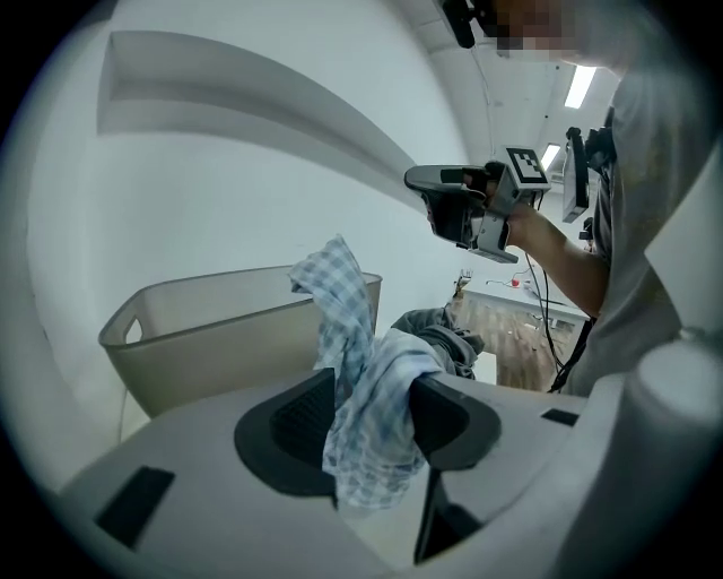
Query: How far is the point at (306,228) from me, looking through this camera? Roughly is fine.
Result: Around 21 inches
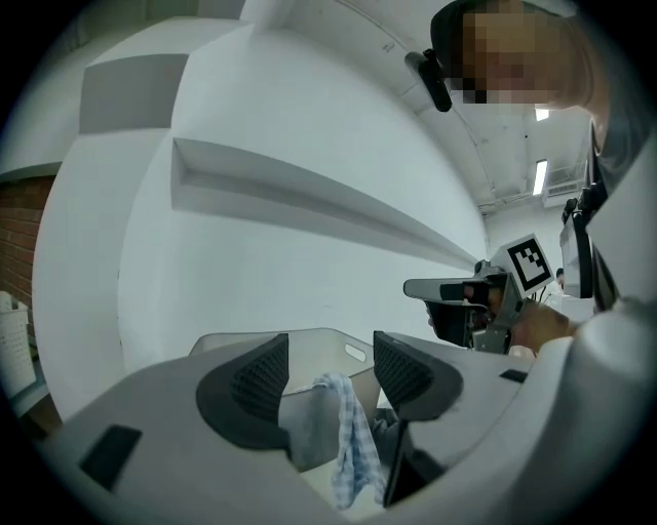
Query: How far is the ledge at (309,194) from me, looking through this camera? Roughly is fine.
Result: Around 22 inches
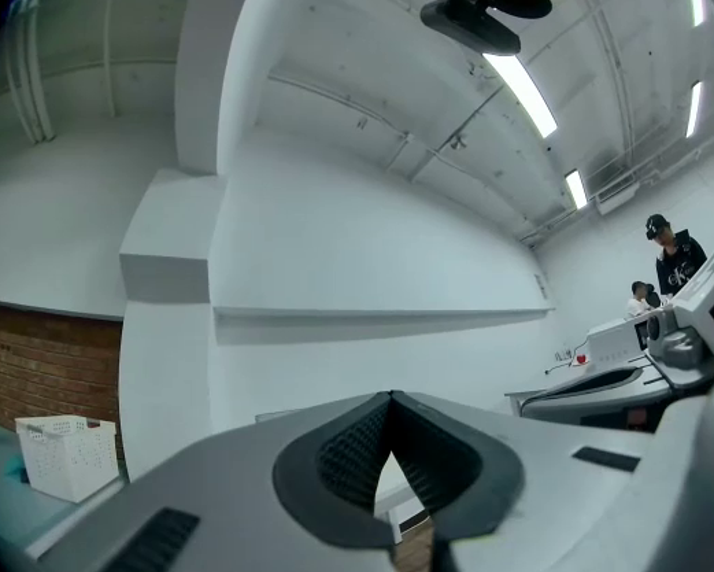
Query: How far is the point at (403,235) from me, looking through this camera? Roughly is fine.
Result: Around 65 inches
